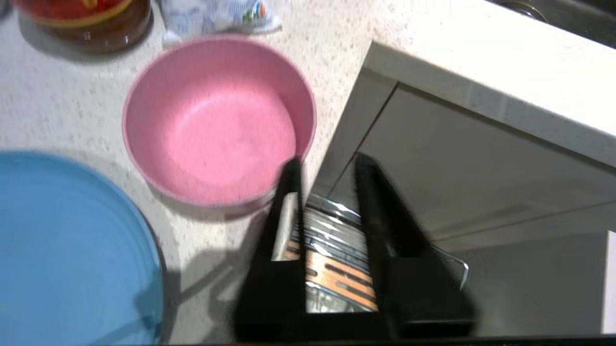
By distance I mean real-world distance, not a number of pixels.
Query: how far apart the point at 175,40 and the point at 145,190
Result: 0.13 m
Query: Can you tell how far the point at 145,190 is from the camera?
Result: 0.23 m
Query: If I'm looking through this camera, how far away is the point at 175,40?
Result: 0.27 m
